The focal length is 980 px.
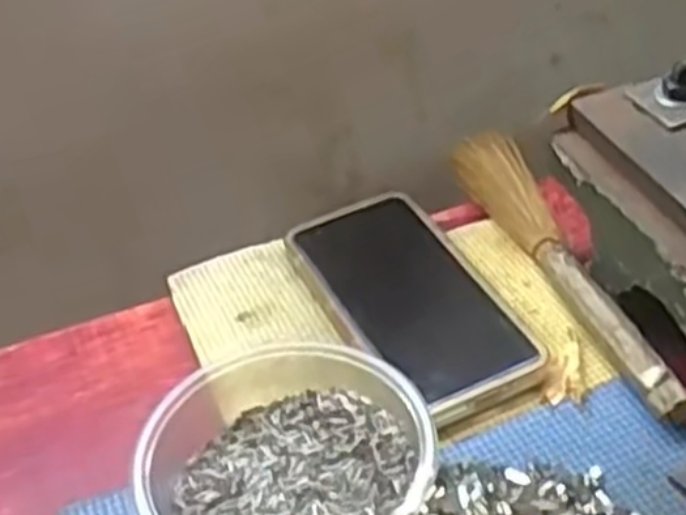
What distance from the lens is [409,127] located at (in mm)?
701

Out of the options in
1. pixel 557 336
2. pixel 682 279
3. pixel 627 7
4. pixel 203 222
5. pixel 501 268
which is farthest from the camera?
pixel 203 222

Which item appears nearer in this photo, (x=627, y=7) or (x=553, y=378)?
(x=553, y=378)

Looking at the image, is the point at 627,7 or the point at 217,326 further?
the point at 627,7

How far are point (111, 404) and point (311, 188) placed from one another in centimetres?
28.9

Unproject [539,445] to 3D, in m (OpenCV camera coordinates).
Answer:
(0.086, 0.082, 0.425)

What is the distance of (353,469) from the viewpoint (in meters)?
0.389

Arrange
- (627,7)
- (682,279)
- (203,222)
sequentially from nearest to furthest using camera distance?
(682,279) → (627,7) → (203,222)

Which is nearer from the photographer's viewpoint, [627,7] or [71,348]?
[71,348]

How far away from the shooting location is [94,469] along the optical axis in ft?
1.500

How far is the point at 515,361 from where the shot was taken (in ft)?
1.505

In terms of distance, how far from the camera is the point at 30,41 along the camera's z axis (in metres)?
0.668

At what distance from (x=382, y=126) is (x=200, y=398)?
0.996ft

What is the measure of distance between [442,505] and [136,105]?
0.416 metres

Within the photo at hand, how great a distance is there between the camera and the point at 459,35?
26.87 inches

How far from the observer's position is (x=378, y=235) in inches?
21.01

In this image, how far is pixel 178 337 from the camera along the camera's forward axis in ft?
1.682

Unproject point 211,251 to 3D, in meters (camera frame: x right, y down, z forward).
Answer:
(-0.099, -0.004, 0.740)

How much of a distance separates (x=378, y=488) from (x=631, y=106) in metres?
0.235

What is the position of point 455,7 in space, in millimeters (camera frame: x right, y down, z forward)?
(78, -174, 676)

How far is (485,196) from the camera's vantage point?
55.5cm

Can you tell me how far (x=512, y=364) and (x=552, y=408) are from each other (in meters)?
0.028

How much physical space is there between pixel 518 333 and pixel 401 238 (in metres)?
0.095
